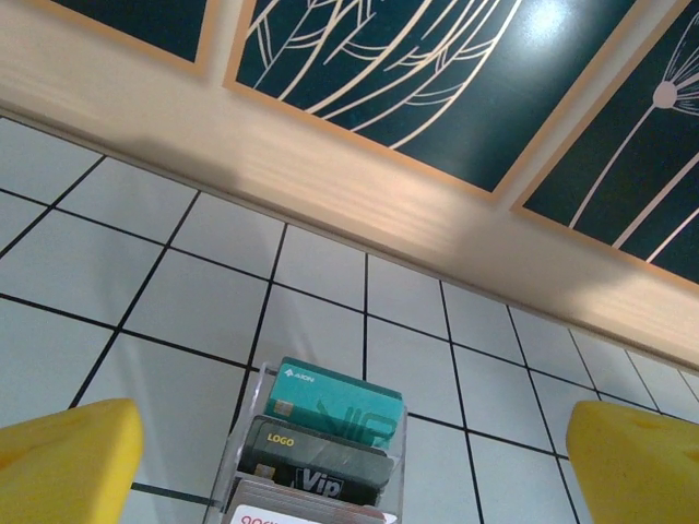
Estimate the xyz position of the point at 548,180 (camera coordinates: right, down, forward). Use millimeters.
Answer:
(229, -95, 489)

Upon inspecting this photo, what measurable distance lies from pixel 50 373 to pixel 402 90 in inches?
15.04

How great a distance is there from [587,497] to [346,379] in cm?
19.8

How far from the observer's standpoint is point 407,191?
0.50m

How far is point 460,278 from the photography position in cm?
58.0

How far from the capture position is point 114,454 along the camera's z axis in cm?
8.4

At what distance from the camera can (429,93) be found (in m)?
0.43

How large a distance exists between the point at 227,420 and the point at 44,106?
39.6 centimetres

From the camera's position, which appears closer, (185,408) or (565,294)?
(185,408)

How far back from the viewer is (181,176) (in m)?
0.50

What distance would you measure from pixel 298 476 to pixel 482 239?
38.4 cm

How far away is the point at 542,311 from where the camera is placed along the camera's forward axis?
615 mm

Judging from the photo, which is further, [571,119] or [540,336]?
[540,336]

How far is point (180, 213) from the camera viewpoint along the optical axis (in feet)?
1.41

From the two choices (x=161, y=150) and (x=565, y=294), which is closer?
(x=161, y=150)

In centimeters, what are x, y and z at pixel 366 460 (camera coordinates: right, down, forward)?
(1.1, 11.8, 26.0)

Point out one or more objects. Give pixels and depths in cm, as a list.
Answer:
- wooden back wall (437, 209): 51.6 cm

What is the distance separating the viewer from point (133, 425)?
3.60 inches
